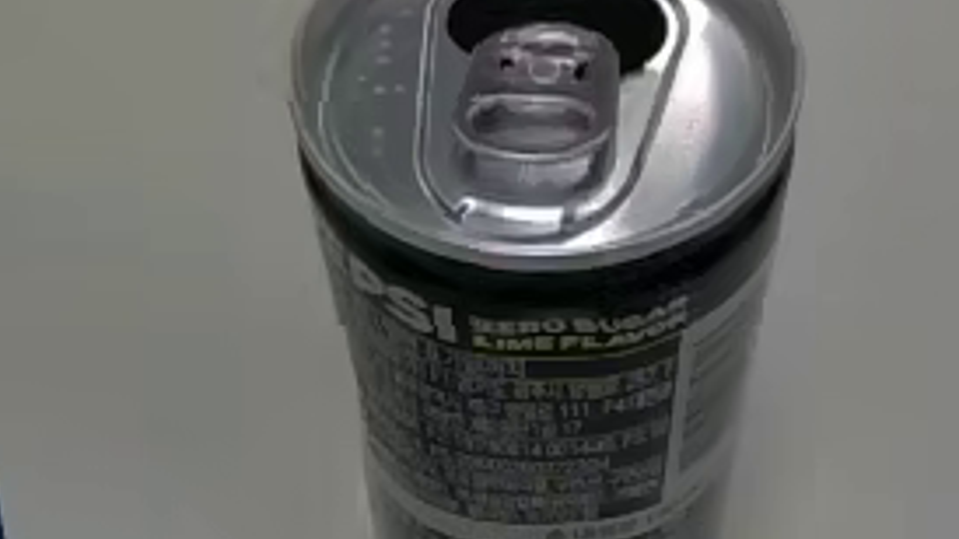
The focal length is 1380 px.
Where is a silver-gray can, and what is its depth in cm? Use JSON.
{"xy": [551, 208], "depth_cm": 12.9}
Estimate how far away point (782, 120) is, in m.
0.135
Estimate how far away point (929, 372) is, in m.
0.234
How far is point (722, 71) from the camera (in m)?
0.140
